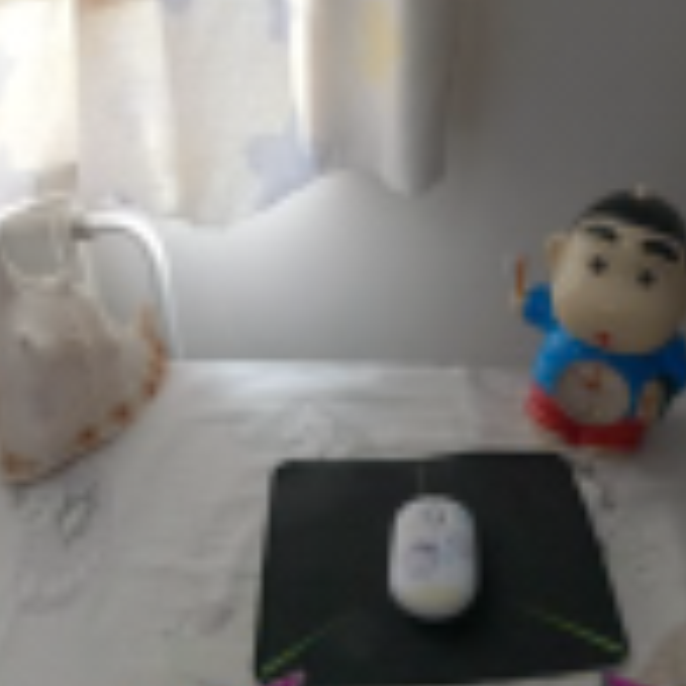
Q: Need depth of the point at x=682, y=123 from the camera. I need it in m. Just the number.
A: 0.632
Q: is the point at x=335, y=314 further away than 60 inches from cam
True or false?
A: False.
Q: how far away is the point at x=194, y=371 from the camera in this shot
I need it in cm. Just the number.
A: 62.9
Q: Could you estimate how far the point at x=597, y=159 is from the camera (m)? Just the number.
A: 0.682
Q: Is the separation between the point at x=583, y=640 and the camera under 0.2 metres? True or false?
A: False.
